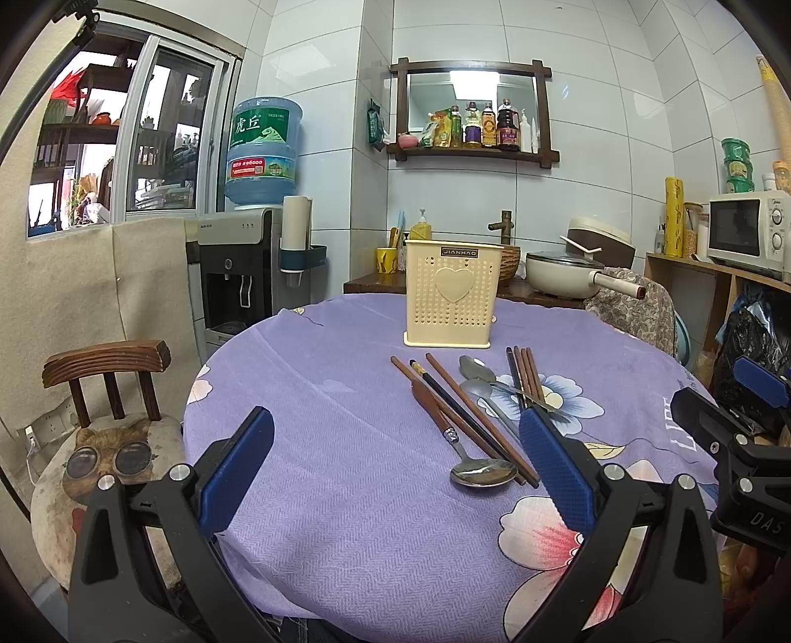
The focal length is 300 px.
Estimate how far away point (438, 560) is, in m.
0.128
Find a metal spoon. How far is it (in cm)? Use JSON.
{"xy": [476, 387], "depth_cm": 31.7}
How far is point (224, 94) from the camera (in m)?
0.821
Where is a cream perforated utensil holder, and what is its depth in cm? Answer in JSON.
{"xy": [451, 277], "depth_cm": 42.1}
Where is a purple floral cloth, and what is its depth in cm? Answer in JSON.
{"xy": [352, 528], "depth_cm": 15.0}
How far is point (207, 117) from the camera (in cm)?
80.3
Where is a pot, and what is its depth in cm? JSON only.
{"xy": [553, 273], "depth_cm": 82.5}
